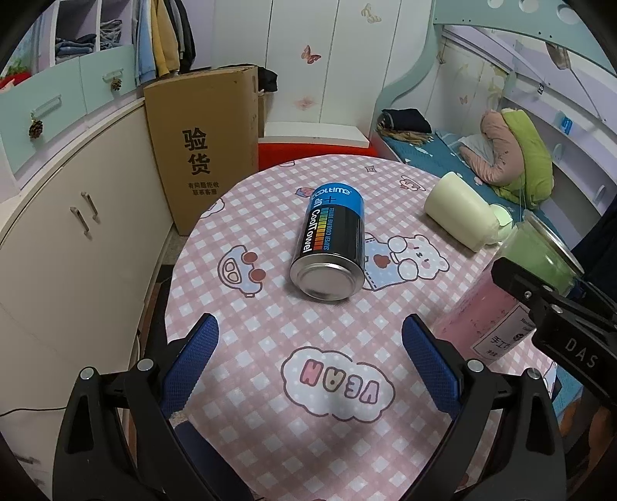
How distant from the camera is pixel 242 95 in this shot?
28.71 inches

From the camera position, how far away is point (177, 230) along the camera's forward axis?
1239 millimetres

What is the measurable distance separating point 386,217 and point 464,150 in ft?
4.98

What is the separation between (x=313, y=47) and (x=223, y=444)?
1727 millimetres

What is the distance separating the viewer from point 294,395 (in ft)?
0.54

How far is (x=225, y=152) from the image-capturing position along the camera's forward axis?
0.90 m

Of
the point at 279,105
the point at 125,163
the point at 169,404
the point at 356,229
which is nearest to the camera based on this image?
the point at 169,404

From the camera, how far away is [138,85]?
671 millimetres

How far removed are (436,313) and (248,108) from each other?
3.083 feet

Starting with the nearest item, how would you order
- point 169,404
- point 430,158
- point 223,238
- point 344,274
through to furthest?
point 169,404 < point 344,274 < point 223,238 < point 430,158

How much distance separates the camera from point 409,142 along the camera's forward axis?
1.34 meters

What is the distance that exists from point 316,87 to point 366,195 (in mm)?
1383

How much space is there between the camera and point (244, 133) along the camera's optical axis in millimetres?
860

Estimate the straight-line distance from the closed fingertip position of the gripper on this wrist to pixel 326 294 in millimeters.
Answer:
86

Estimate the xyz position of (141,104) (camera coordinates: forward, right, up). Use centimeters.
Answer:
(65.9, -68.6, 60.3)

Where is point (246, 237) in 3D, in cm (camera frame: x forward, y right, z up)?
(28.0, -7.4, 1.6)

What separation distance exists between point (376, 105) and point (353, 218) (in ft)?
5.28

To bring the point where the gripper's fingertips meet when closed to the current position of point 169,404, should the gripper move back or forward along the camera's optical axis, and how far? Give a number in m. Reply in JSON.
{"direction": "back", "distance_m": 0.072}

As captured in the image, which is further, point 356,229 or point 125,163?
point 125,163

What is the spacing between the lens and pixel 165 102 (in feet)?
2.22

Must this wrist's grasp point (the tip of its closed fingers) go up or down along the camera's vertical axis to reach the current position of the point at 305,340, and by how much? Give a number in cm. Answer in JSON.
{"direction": "down", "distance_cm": 4.5}

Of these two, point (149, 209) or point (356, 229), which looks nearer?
point (356, 229)

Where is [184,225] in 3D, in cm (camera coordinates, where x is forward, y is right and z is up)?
(118.2, -67.6, 13.9)

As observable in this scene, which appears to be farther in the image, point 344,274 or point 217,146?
point 217,146

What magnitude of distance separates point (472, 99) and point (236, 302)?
7.154ft

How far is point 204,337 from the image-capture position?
9.7 centimetres

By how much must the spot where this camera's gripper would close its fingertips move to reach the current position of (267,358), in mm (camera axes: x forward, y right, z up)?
(55, -34, -57)
